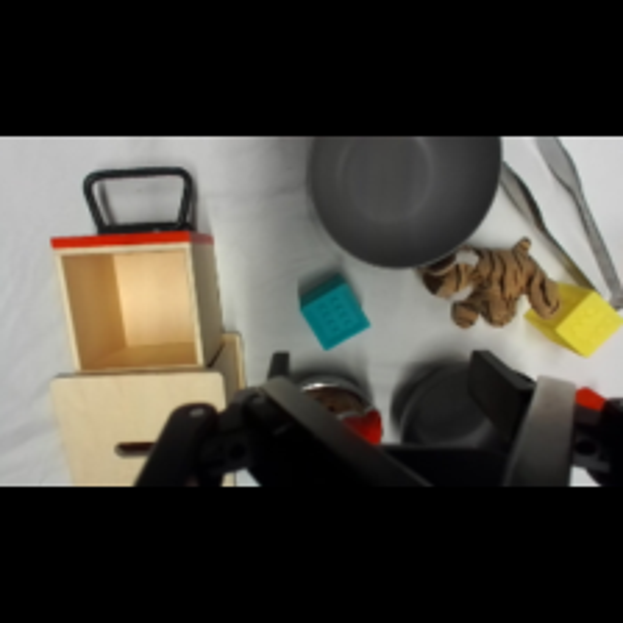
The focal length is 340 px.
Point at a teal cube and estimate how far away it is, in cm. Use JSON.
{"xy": [332, 310], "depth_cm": 35.6}
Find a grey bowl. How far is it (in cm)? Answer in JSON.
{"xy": [393, 201], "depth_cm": 37.2}
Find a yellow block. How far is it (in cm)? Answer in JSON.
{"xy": [585, 321], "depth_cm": 36.8}
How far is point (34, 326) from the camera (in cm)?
39.1
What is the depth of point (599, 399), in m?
0.433
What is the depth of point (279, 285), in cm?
39.4
